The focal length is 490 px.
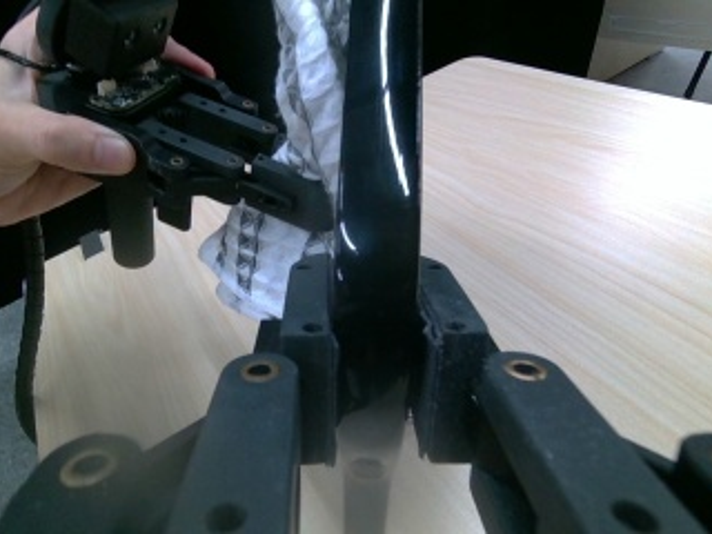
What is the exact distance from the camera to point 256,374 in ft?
0.23

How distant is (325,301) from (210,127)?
167 millimetres

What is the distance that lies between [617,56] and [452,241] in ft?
6.30

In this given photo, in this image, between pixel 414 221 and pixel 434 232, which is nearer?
pixel 414 221

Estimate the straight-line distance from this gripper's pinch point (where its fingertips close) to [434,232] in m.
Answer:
0.28

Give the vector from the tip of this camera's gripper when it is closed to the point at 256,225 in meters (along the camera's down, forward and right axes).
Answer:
(-0.025, 0.109, -0.047)

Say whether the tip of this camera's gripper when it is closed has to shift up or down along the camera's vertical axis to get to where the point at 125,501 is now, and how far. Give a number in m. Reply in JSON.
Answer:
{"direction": "down", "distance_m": 0.019}

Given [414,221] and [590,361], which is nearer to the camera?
[414,221]

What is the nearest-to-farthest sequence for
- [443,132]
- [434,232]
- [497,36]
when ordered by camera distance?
[434,232], [443,132], [497,36]

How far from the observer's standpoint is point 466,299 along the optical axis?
0.09 metres

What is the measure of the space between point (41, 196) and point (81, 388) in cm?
16.1

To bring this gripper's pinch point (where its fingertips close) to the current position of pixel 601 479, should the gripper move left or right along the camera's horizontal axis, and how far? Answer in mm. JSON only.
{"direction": "right", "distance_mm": 25}

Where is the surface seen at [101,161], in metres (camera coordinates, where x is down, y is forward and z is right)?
(-0.041, 0.182, -0.100)

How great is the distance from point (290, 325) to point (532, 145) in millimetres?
432

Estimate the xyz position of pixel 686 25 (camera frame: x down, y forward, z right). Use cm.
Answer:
(-70.2, 146.0, 95.6)

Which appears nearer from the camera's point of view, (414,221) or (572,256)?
(414,221)

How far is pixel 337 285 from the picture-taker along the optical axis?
8.4 cm

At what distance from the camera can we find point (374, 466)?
0.09 meters

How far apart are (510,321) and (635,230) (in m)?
0.12

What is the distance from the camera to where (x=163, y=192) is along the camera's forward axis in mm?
194

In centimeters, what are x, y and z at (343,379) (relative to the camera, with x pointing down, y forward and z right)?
(2.0, 8.6, -0.2)

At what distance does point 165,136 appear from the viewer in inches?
7.73

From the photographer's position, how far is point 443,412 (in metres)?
0.08

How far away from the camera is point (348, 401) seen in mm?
87

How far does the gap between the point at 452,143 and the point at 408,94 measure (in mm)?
423

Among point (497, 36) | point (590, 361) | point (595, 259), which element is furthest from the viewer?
point (497, 36)

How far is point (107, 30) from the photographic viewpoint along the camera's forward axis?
0.18 metres
